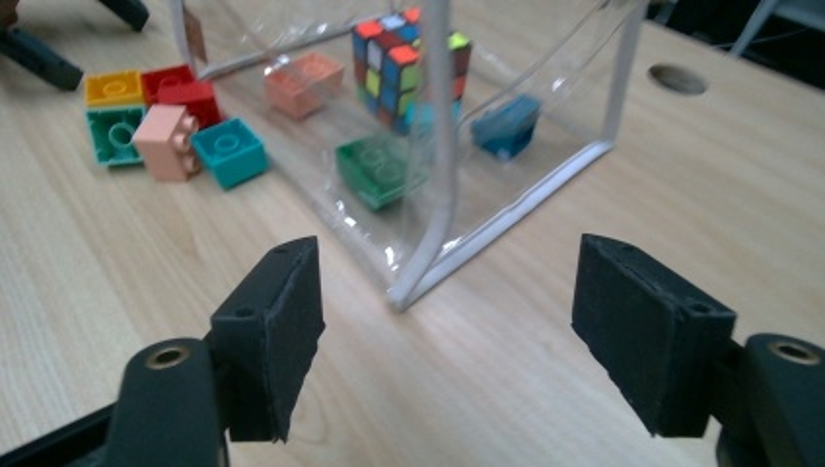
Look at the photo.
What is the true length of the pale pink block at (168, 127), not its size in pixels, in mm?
42
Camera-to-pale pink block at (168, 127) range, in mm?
234
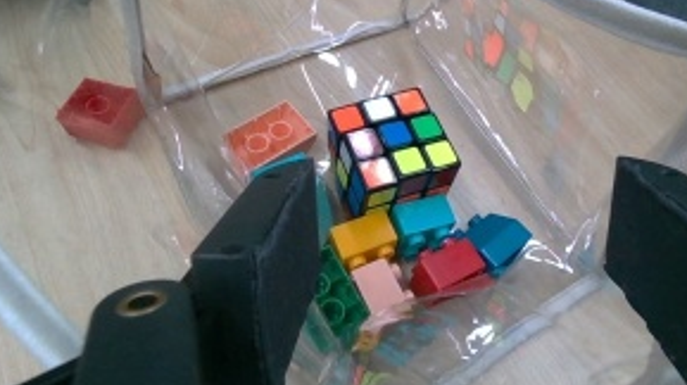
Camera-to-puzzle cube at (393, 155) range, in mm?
271
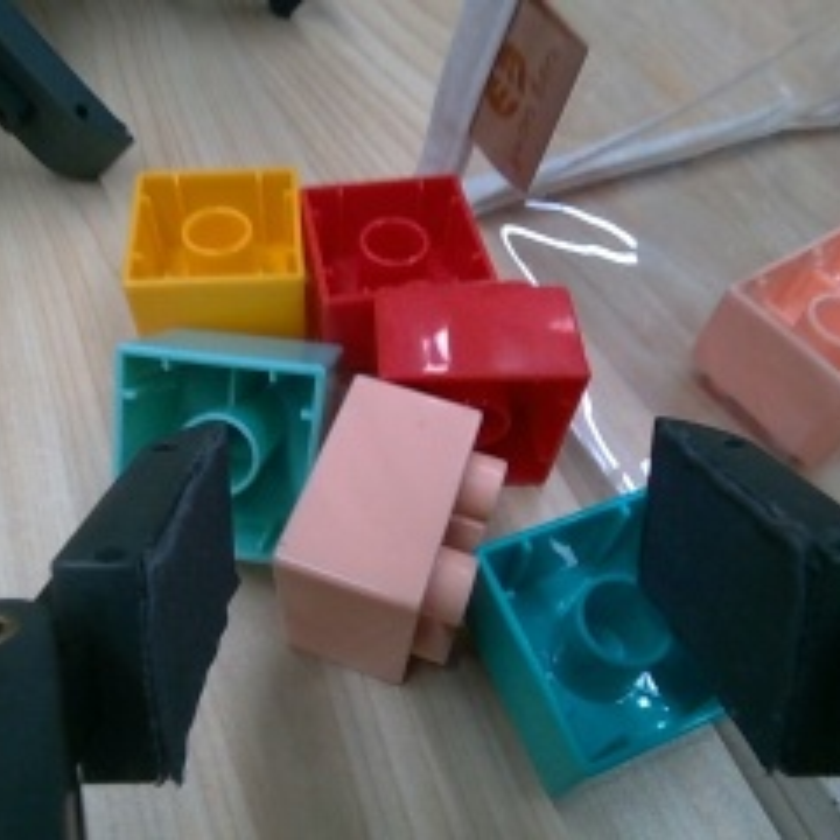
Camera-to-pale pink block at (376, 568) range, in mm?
93
